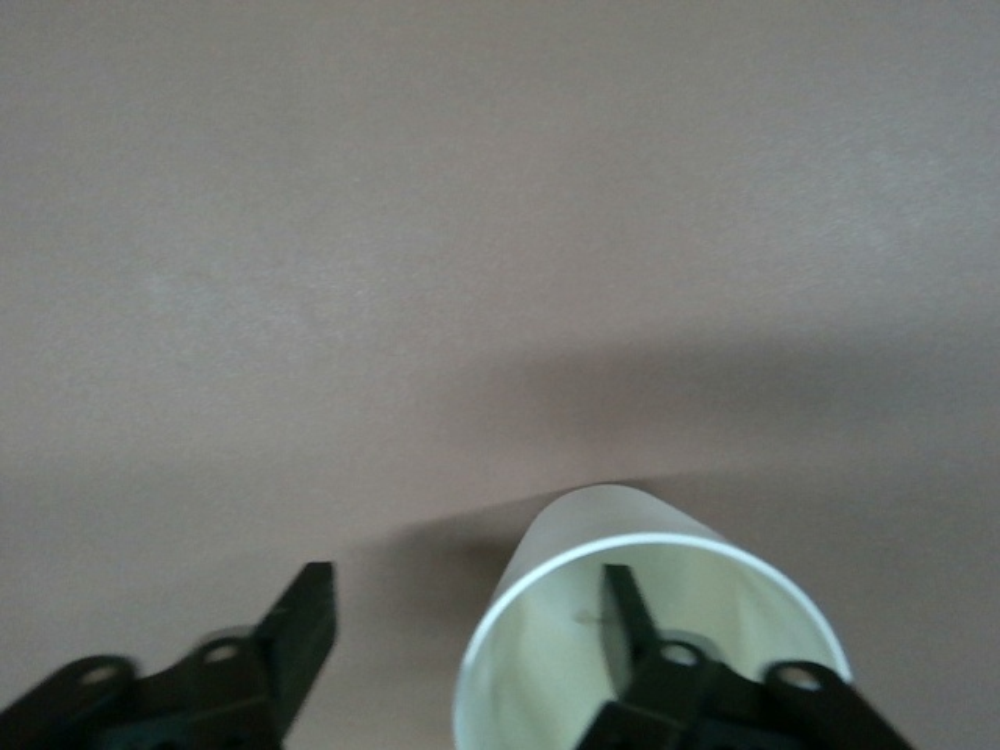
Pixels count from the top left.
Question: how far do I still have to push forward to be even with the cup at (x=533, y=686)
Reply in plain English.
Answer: Projected onto the approach axis, the distance from the fingertips to the cup at (x=533, y=686) comes to 0.010 m.

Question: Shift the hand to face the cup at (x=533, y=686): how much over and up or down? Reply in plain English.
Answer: The planar move that aligns the end effector with the cup at (x=533, y=686) is 0.019 m right and 0.028 m down.

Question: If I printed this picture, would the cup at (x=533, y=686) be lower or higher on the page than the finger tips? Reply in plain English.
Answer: In the picture, the cup at (x=533, y=686) appears lower than the finger tips.

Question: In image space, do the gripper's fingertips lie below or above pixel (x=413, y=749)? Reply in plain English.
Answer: In the photo, the gripper's fingertips are above pixel (x=413, y=749).

